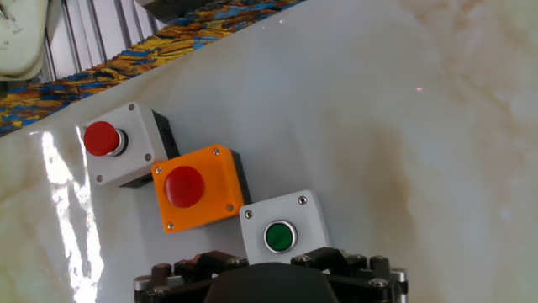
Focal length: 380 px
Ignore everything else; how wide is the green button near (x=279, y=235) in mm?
around 24 millimeters
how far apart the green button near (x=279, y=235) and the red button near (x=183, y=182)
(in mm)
around 105 millimeters
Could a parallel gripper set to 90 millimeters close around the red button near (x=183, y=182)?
yes
